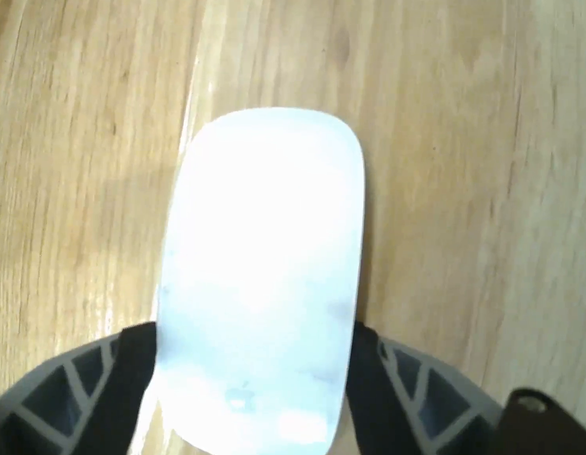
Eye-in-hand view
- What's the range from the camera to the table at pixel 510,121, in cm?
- That's 11.6 cm.
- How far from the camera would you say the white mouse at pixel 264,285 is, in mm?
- Looks like 99 mm.
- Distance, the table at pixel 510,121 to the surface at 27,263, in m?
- I get 0.179 m.
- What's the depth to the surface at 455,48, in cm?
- I'd estimate 11.9 cm.
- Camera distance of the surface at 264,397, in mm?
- The depth is 101 mm.
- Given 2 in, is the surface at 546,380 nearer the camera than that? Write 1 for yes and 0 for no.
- 0
